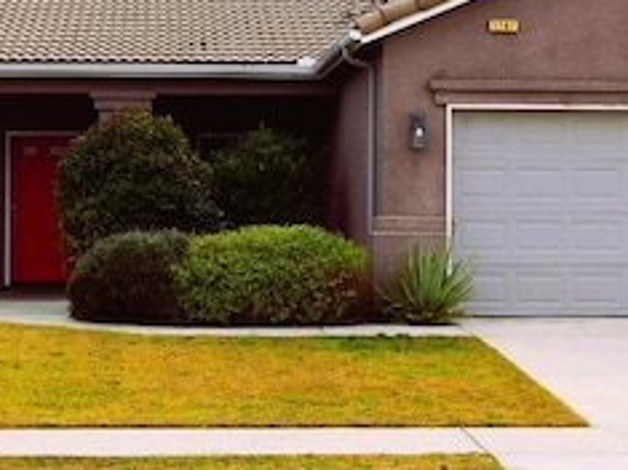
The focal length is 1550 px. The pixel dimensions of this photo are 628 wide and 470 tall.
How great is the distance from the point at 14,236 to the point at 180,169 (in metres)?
5.04

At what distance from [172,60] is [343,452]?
35.2 feet

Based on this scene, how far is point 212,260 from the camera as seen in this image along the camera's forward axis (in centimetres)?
1646

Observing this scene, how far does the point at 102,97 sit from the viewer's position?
65.8ft

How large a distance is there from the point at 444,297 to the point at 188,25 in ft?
22.2

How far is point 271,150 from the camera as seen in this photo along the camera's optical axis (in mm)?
19192

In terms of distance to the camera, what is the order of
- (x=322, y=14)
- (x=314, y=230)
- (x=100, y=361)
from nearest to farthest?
(x=100, y=361) < (x=314, y=230) < (x=322, y=14)

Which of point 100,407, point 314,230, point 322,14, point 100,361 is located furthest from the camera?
point 322,14

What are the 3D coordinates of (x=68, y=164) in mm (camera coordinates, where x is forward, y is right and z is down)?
(18419, -2938, -846)

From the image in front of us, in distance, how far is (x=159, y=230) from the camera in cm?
1768

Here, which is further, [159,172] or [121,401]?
[159,172]

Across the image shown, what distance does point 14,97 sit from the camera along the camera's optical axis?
2196cm

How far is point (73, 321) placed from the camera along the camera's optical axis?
16875 millimetres

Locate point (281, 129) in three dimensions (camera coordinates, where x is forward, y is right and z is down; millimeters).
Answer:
(21429, -447, -1460)

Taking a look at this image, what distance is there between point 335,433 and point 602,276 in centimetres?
761

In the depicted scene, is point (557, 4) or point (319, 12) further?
point (319, 12)

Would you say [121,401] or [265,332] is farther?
[265,332]

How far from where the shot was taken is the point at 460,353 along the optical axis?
14280mm

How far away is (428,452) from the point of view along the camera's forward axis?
9.91m

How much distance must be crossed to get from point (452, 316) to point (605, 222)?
2140 mm

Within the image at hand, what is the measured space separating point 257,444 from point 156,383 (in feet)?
8.32

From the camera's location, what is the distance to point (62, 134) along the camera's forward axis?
22.3 meters

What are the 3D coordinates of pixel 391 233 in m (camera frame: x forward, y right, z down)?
(17.15, 0.85, -0.02)
